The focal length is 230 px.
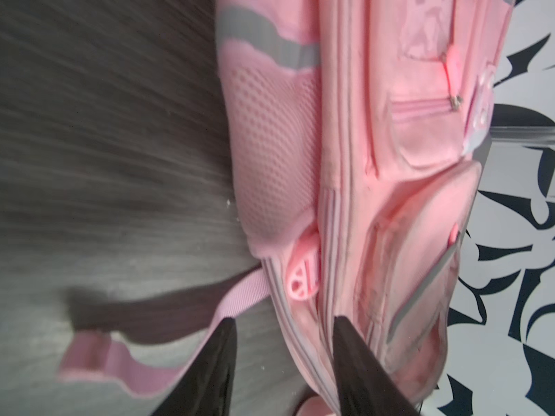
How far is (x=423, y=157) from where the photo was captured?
0.423ft

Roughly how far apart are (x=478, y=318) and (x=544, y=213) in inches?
11.65

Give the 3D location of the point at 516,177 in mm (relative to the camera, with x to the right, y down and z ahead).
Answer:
(633, -76, 601)

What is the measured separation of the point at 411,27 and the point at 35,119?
0.165 meters

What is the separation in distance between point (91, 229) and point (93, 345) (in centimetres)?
5.1

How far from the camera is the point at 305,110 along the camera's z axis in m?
0.095

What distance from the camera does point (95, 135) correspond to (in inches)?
3.75

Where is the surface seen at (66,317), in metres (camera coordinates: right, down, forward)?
(-0.091, 0.044, 0.103)

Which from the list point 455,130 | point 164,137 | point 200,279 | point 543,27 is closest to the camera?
point 164,137

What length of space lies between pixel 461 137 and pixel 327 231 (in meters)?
0.140

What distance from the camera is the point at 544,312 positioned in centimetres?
54.2

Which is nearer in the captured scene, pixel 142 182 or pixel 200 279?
pixel 142 182

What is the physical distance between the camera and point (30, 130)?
84 millimetres

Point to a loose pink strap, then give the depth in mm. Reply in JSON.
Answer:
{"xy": [103, 354], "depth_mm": 111}

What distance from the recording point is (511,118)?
0.562 metres

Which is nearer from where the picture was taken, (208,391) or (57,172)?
(208,391)

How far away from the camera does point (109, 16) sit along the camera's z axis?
0.090 m

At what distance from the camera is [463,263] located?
2.160 ft
